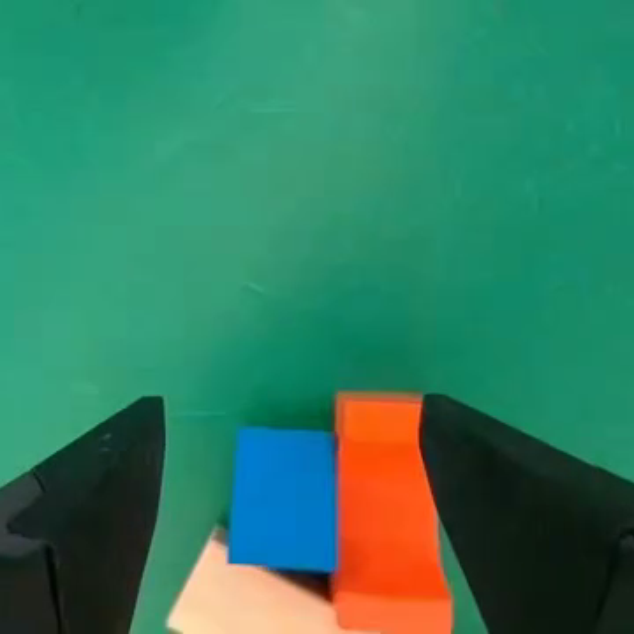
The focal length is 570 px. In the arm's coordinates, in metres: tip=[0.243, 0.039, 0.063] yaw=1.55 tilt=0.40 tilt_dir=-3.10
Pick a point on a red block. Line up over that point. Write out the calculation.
Red block: pixel (391, 511)
Where the gripper would land: (284, 395)
Offset right in the image ≈ 0.029 m
Offset up in the image ≈ -0.031 m
Image right, in the arm's axes = (cos(yaw), sin(yaw)) = (cos(1.55), sin(1.55)) = (0.021, 1.000)
Image up, in the arm's axes = (-sin(yaw), cos(yaw)) = (-1.000, 0.021)
Move = offset right · image right + offset up · image up = 0.029 · (0.021, 1.000) + (-0.031) · (-1.000, 0.021) = (0.032, 0.028) m
Goal = tip + move = (0.243, 0.039) + (0.032, 0.028) = (0.275, 0.067) m
Length of the move = √(0.032² + 0.028²) = 0.043 m
Lined up already (within 0.02 m)? 0.043 ≥ 0.02, so no
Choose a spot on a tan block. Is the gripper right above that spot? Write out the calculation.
Tan block: pixel (240, 597)
Where the gripper would land: (284, 395)
Offset right in the image ≈ -0.014 m
Offset up in the image ≈ -0.056 m
Image right, in the arm's axes = (cos(yaw), sin(yaw)) = (cos(1.55), sin(1.55)) = (0.021, 1.000)
Image up, in the arm's axes = (-sin(yaw), cos(yaw)) = (-1.000, 0.021)
Move = offset right · image right + offset up · image up = -0.014 · (0.021, 1.000) + (-0.056) · (-1.000, 0.021) = (0.056, -0.015) m
Goal = tip + move = (0.243, 0.039) + (0.056, -0.015) = (0.299, 0.024) m
Length of the move = √(0.056² + (-0.015)²) = 0.058 m
Lined up (within 0.02 m)? 0.058 ≥ 0.02, so no
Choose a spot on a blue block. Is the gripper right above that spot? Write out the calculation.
Blue block: pixel (282, 499)
Where the gripper would land: (284, 395)
Offset right in the image ≈ -0.001 m
Offset up in the image ≈ -0.027 m
Image right, in the arm's axes = (cos(yaw), sin(yaw)) = (cos(1.55), sin(1.55)) = (0.021, 1.000)
Image up, in the arm's axes = (-sin(yaw), cos(yaw)) = (-1.000, 0.021)
Move = offset right · image right + offset up · image up = -0.001 · (0.021, 1.000) + (-0.027) · (-1.000, 0.021) = (0.027, -0.002) m
Goal = tip + move = (0.243, 0.039) + (0.027, -0.002) = (0.270, 0.037) m
Length of the move = √(0.027² + (-0.002)²) = 0.027 m
Lined up (within 0.02 m)? 0.027 ≥ 0.02, so no
